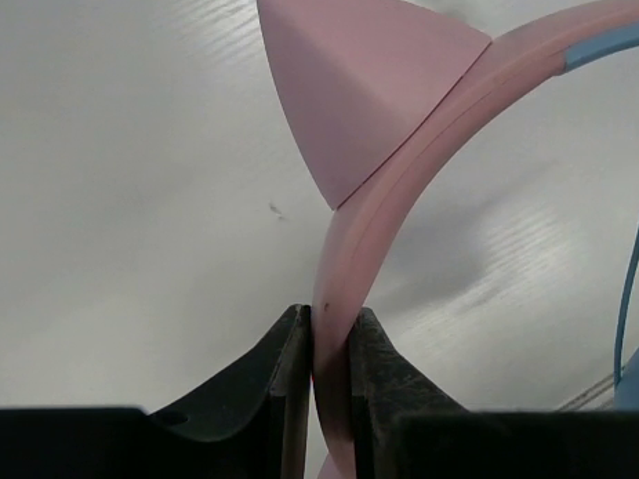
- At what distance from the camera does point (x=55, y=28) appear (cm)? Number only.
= 26.1
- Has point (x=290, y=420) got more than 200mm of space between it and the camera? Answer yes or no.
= No.
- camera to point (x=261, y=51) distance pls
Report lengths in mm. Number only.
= 272
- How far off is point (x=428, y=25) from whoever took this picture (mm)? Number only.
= 111
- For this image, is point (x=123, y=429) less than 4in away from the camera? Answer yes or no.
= Yes.
